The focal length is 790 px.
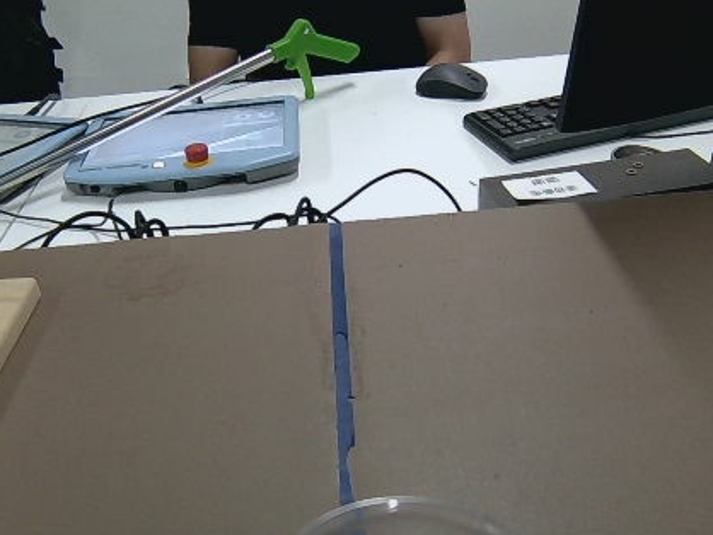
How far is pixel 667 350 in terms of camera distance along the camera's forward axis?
1.674 feet

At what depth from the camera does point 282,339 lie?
54.2 centimetres

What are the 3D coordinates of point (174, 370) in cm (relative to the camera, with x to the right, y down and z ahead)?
(-12.1, 6.9, 52.0)

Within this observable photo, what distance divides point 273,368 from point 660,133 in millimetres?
723

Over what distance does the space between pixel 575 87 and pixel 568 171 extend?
0.444 feet

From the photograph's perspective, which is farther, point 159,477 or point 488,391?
point 488,391

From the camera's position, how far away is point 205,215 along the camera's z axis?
3.035ft

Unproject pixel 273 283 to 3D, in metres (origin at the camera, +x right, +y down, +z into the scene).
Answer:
(-0.064, 0.013, 0.604)

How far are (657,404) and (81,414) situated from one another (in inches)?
13.83

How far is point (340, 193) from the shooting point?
952 mm

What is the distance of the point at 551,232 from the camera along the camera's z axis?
64.2 cm

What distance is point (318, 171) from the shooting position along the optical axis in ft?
3.300

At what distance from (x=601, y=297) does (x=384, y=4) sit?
3.243ft

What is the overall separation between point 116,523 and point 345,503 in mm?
122

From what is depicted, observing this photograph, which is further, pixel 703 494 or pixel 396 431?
pixel 396 431

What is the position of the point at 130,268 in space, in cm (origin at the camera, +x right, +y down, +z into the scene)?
(-18.3, 0.1, 63.5)

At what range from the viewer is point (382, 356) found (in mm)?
520

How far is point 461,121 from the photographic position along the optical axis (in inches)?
43.67

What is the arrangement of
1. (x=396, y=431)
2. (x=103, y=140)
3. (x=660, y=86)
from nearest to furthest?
(x=396, y=431) < (x=660, y=86) < (x=103, y=140)

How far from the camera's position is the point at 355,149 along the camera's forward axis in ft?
3.478

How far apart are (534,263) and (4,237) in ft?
2.059

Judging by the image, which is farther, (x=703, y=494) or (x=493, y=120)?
(x=493, y=120)

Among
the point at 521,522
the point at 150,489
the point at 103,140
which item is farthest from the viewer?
the point at 103,140
